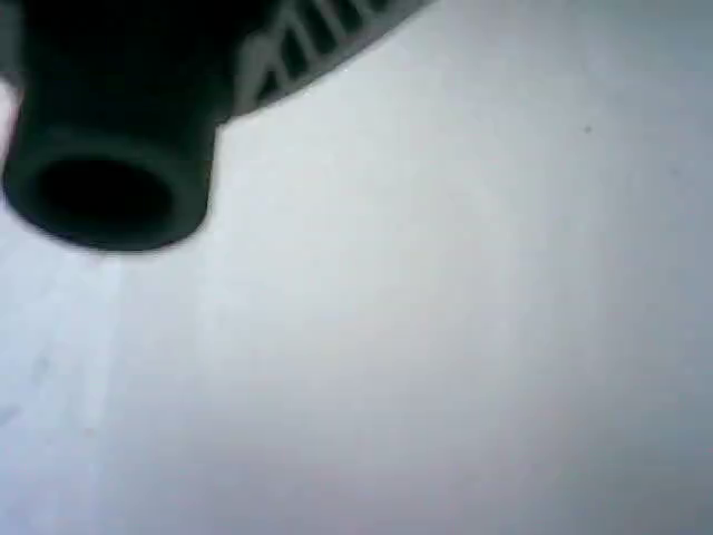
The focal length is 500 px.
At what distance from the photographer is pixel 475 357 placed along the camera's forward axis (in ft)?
0.729

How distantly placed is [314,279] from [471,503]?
132 millimetres

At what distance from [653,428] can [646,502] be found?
40 mm

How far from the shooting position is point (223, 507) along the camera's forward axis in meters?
0.240

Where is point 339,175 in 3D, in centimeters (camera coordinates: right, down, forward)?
(-1.2, -3.7, 20.2)

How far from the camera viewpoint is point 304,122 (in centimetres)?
19.7

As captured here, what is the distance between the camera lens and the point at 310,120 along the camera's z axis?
0.197 metres

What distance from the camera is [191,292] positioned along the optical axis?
214mm

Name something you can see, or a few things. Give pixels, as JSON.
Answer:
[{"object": "black sleeve", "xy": [109, 156]}]

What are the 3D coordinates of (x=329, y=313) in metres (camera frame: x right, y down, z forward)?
(-0.017, 0.020, 0.217)

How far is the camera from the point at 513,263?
212 millimetres

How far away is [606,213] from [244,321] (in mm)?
158

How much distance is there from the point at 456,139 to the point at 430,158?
1.2 centimetres

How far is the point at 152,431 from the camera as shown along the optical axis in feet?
0.755

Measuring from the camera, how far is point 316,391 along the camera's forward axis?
22.6 cm
